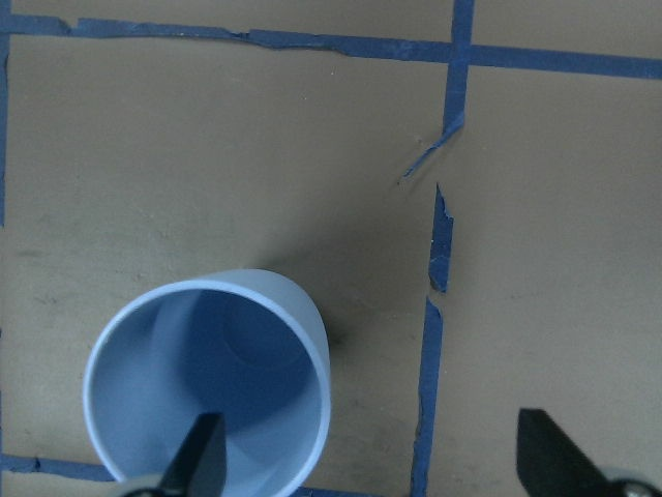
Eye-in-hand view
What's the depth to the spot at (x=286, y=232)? It's 9.7 in away.
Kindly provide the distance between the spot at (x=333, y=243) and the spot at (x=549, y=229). I'd say 4.3 in.
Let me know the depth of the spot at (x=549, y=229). It's 9.5 in away.
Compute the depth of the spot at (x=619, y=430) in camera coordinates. Maybe 9.8 in.
